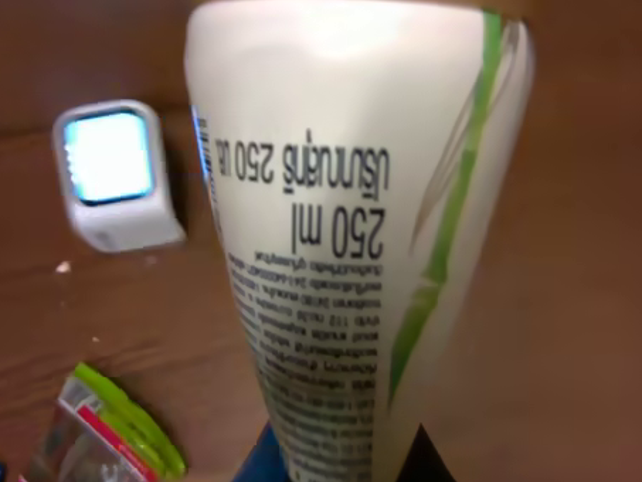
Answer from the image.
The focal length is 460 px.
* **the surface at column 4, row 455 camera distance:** 17 inches.
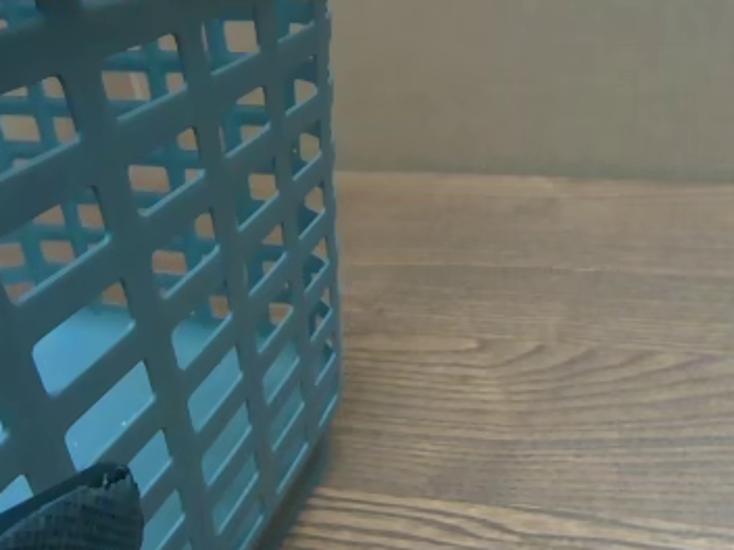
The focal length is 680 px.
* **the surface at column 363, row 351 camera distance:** 16 inches.
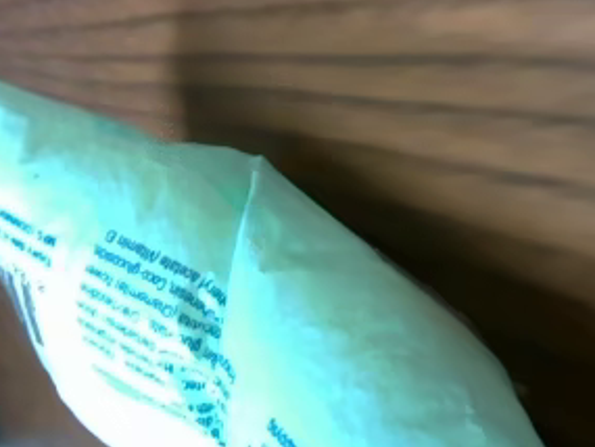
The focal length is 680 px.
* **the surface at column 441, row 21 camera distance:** 3 inches.
